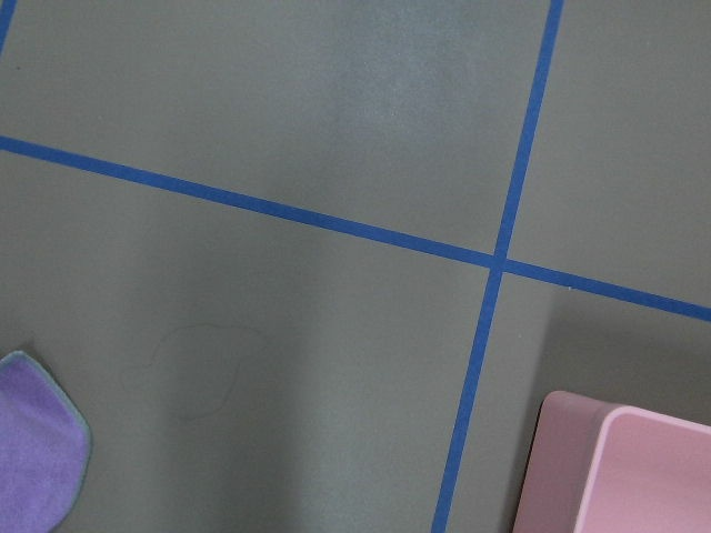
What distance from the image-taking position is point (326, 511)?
14.45 inches

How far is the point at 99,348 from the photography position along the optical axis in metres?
0.368

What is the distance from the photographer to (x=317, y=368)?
14.64 inches

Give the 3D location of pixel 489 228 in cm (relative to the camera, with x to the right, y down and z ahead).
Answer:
(9.8, -2.7, 38.1)

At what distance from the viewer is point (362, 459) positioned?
1.213 feet

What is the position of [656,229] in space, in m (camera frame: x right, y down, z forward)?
(0.225, -0.027, 0.386)

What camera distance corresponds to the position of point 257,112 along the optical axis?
380mm

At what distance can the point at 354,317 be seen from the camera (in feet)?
1.229

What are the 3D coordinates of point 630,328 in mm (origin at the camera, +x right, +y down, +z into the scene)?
(203, 47, 382)

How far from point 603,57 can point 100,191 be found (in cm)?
39.0

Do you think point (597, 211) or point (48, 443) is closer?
point (48, 443)

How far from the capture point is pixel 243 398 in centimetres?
36.9

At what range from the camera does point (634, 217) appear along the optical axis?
0.386 meters

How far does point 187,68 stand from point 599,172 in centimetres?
31.8

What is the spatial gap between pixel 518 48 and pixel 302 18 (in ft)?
0.539

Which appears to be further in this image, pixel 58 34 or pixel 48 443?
pixel 58 34

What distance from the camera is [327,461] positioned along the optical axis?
0.369 m

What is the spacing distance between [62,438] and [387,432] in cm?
22.7

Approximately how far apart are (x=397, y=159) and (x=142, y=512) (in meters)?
0.313

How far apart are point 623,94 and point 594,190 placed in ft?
0.255
